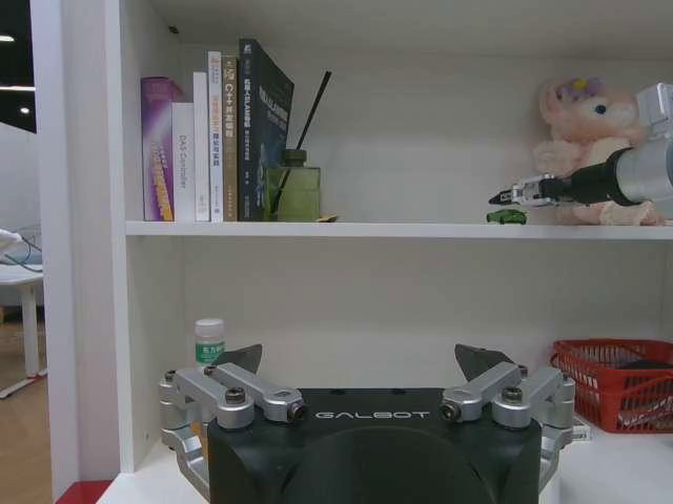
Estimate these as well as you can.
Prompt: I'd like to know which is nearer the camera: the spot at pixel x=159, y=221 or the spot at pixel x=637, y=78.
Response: The spot at pixel x=159, y=221

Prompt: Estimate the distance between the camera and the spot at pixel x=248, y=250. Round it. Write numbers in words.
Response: Thirty-one inches

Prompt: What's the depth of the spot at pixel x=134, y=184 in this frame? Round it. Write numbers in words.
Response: Twenty-two inches

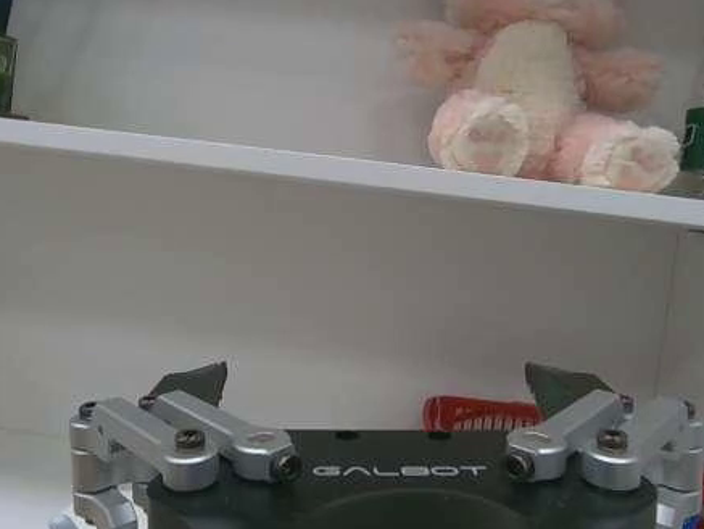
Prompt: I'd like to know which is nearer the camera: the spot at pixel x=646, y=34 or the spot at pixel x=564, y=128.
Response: The spot at pixel x=564, y=128

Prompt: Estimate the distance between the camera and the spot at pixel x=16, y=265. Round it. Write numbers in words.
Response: Twenty-eight inches

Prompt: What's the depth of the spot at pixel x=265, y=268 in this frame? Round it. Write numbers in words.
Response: Twenty-eight inches

